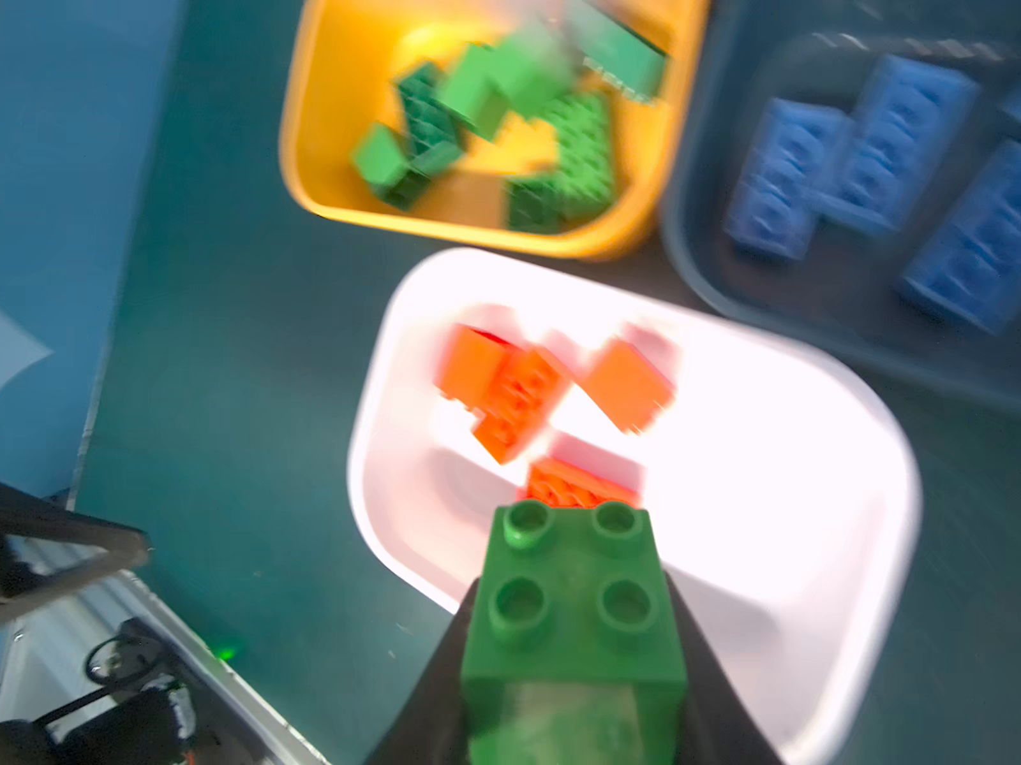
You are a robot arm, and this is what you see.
Query: If the green brick at [575, 678] and the small green four-bump lego at [533, 62] swapped places, would the green brick at [575, 678] end up closer to the camera than it is now?
Result: no
Query: If an ultrasonic sensor beside the lens pinged both, which echo would return last: the small green four-bump lego at [533, 62] or the green brick at [575, 678]?
Result: the small green four-bump lego
